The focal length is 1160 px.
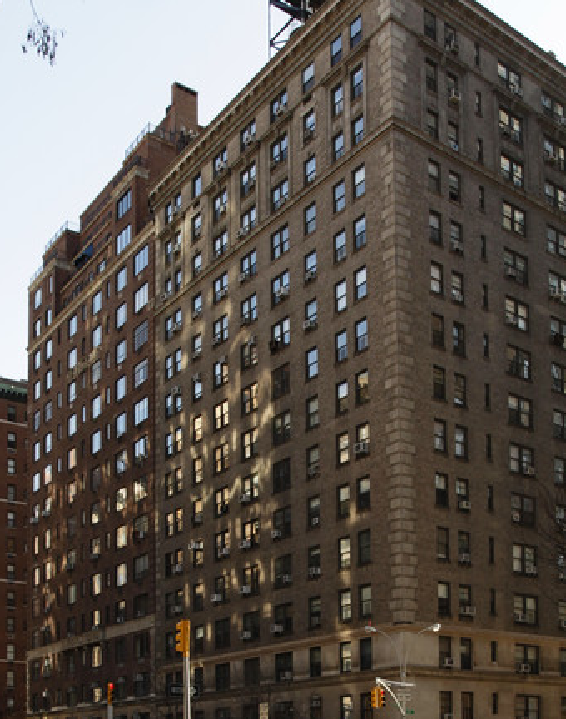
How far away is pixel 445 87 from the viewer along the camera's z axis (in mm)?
69976

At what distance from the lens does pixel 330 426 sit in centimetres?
6637

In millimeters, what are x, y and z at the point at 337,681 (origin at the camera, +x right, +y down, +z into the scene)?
(2911, 17389, 61899)

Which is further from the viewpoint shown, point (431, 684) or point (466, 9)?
point (466, 9)

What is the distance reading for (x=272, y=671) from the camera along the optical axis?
2674 inches

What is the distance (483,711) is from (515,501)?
1227 centimetres

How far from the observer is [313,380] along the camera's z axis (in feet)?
226

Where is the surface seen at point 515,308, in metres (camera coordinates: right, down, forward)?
(14.29, -3.13, 70.63)

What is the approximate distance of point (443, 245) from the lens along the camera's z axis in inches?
2615

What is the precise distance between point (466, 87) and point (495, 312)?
47.1 feet

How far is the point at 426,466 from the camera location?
61.6m

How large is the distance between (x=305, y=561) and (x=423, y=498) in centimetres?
920

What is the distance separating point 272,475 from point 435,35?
1119 inches

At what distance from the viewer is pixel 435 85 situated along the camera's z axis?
6927 centimetres

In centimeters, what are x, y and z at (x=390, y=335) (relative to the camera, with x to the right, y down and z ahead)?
(581, -130, 6240)

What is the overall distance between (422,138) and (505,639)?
28.9 meters

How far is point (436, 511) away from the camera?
6167 cm

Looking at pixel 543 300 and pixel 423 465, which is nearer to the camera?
pixel 423 465

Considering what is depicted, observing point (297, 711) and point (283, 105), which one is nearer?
point (297, 711)

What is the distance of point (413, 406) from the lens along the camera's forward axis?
2435 inches

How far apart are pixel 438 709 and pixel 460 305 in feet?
74.5
